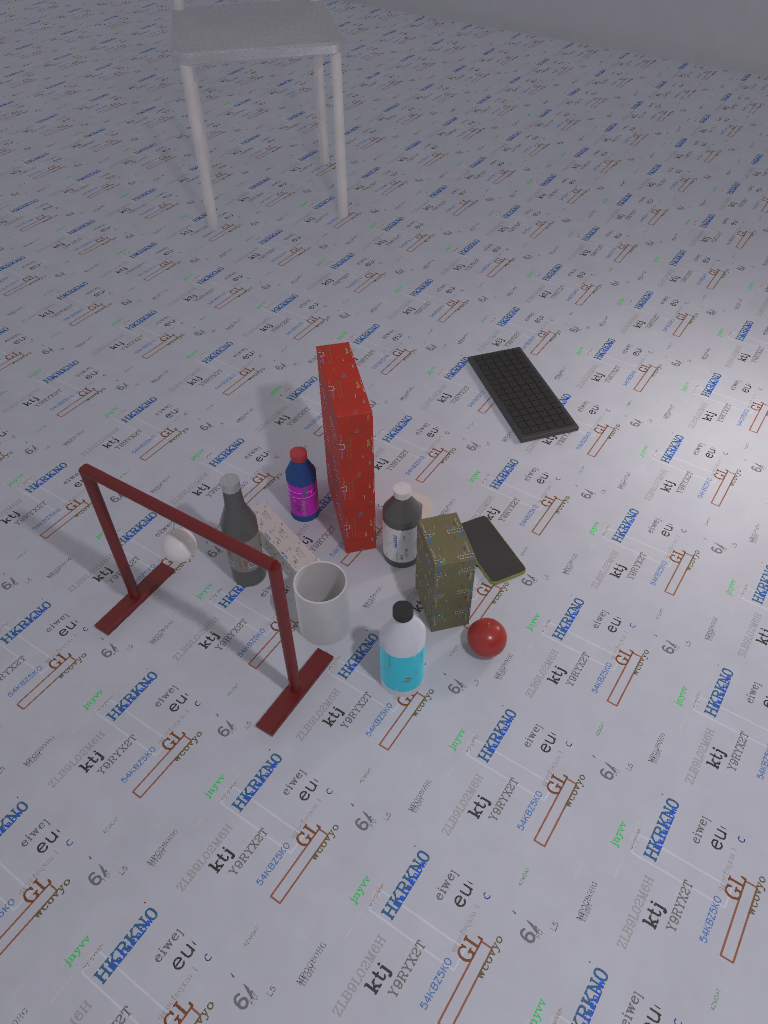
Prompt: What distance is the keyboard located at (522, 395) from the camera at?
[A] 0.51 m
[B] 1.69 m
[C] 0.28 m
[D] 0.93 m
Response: [B]

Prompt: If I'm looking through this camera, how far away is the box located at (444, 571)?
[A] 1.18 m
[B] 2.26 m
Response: [A]

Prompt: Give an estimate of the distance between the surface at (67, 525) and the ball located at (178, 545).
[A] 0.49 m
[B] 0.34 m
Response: [A]

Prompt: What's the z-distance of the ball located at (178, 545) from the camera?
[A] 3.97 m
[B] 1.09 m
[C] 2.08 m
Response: [B]

